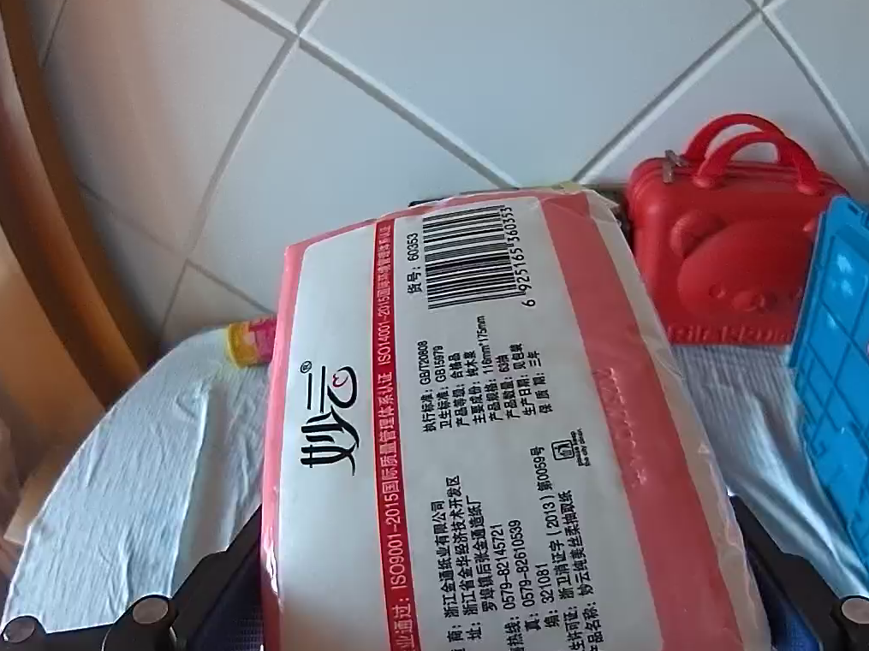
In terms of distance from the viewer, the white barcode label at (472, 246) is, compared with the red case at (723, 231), closer.
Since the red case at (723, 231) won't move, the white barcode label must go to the right in the image to meet it.
